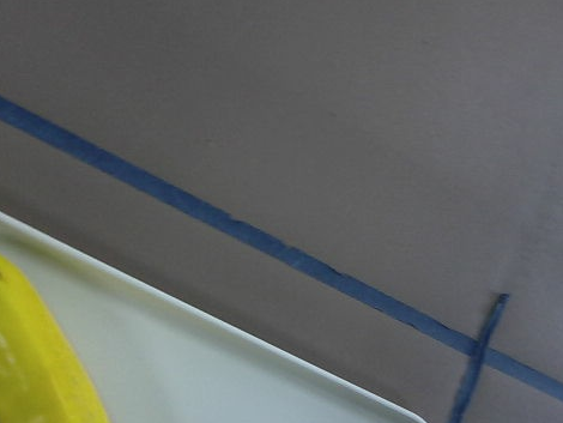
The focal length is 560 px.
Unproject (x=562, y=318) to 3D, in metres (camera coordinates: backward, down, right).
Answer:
(-0.341, 0.066, 0.175)

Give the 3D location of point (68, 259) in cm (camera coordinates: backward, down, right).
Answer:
(-25.6, 2.2, -9.6)

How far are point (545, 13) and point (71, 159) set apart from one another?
1.019ft

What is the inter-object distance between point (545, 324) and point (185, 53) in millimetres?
264

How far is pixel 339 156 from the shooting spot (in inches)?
12.13

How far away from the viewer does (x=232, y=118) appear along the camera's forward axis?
29.2 cm

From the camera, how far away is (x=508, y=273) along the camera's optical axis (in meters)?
0.333

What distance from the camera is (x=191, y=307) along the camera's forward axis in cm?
26.8

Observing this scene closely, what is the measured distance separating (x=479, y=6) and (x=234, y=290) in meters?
0.236

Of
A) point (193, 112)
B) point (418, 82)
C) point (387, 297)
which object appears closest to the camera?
point (193, 112)

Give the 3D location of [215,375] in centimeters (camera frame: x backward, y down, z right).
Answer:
(-27.3, 8.0, -3.2)

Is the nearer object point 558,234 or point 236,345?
point 236,345

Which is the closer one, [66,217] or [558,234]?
[66,217]

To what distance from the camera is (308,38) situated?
1.018 ft

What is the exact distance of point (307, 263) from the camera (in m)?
0.296

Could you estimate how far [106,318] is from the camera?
10.28 inches

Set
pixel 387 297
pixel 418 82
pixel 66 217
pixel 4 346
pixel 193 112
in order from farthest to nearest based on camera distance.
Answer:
pixel 418 82
pixel 387 297
pixel 193 112
pixel 66 217
pixel 4 346

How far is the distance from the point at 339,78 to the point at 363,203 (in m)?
0.072

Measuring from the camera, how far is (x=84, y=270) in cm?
25.9

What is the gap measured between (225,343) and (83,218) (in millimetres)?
91

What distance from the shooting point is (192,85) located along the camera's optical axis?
28.8cm

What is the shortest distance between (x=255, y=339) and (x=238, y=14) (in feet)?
0.560

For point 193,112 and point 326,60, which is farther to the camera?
point 326,60
